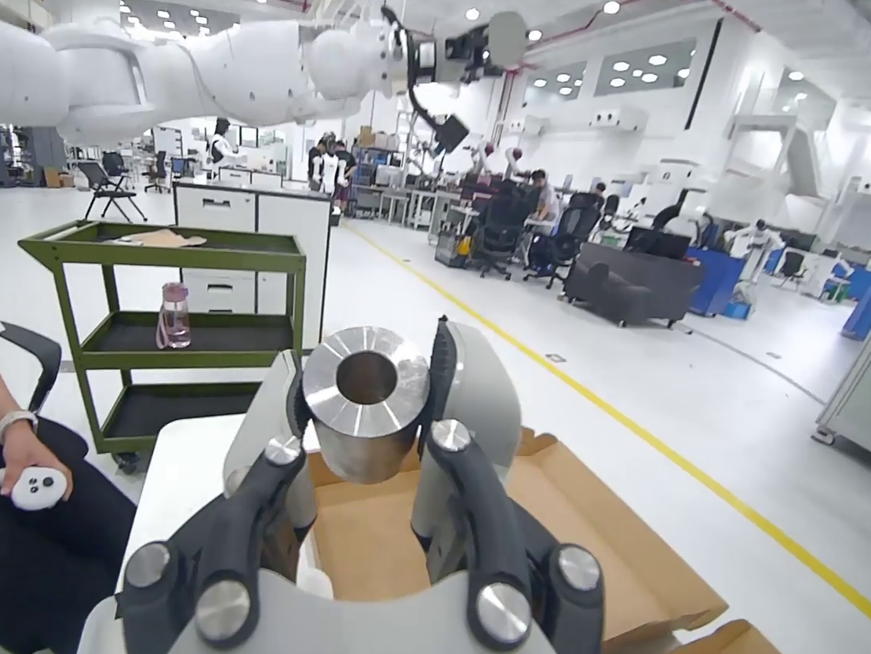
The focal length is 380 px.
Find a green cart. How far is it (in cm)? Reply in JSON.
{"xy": [224, 341], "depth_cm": 132.1}
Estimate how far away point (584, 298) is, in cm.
341.5
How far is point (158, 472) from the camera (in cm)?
54.9
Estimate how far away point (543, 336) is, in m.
2.774
